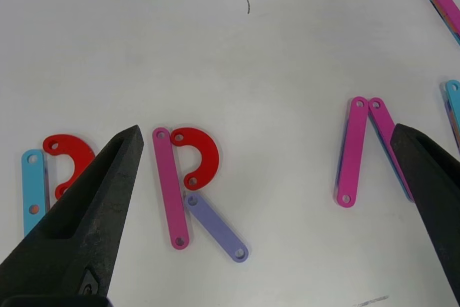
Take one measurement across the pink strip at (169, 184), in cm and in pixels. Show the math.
Physical size ≈ 13.1 cm
Edges: (160, 127), (181, 249)
Size in pixels = √((181 - 160)² + (249 - 127)²) = 124 px
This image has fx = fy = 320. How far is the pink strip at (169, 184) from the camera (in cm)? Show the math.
Distance = focal length · physical size / size in pixels = 320 · 13.1 / 124 = 33.8 cm
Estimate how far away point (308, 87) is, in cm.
39.4
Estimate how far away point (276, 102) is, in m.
0.383
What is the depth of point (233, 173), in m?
0.352
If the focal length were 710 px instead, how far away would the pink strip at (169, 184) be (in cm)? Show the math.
Distance = focal length · physical size / size in pixels = 710 · 13.1 / 124 = 75.0 cm
